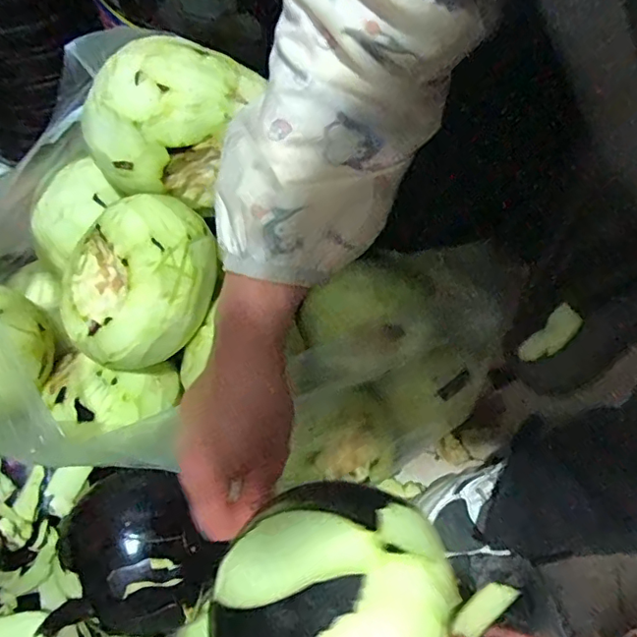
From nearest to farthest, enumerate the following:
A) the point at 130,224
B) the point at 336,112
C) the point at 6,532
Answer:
the point at 336,112, the point at 130,224, the point at 6,532

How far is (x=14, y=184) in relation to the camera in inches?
18.00

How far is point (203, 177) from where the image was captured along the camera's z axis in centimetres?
44.0

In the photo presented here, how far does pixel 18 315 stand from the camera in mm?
449

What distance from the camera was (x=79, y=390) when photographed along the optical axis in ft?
1.457

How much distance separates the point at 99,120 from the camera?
405mm

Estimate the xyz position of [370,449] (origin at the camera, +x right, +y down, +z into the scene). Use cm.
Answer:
(4.7, 11.9, 50.3)

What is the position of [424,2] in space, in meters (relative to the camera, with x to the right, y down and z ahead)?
(0.052, -0.156, 0.276)

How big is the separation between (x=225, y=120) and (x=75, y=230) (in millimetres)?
158

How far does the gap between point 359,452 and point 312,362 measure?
105mm

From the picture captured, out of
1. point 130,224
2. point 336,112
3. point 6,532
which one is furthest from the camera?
point 6,532

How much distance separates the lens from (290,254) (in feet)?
0.984

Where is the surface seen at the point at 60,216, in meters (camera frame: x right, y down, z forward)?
(-0.216, -0.085, 0.465)

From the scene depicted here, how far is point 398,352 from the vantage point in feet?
1.565

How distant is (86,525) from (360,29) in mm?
404

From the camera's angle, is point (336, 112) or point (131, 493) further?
point (131, 493)

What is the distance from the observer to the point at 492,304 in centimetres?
47.6

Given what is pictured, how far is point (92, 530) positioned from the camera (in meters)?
0.440

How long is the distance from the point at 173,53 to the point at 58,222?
6.70 inches

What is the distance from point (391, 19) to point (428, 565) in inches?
9.80

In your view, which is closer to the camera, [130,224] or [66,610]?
[130,224]

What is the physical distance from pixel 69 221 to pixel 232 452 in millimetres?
264

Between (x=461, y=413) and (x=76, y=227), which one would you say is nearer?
(x=76, y=227)
